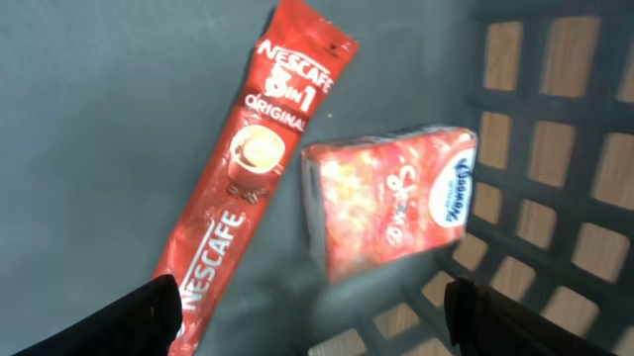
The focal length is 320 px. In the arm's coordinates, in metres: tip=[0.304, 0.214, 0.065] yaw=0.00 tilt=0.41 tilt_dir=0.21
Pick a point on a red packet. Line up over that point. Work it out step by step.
Red packet: pixel (388, 182)
Spot straight below the gripper: (269, 216)
Error right in the picture: about 0.043 m
Error up in the picture: about 0.019 m
Picture right, in the arm's axes = (cos(yaw), sin(yaw)) = (cos(0.00), sin(0.00)) = (1.000, 0.000)
Picture up, in the arm's axes = (-sin(yaw), cos(yaw)) = (0.000, 1.000)
Move = error right * picture right + error up * picture up = 0.043 * (1.000, 0.000) + 0.019 * (0.000, 1.000) = (0.043, 0.019) m
Goal = tip + move = (0.304, 0.214) + (0.043, 0.019) = (0.347, 0.233) m
Length of the move = sqrt(0.043^2 + 0.019^2) = 0.047 m
Lined up before moving (within 0.02 m)? 0.047 >= 0.02, so no
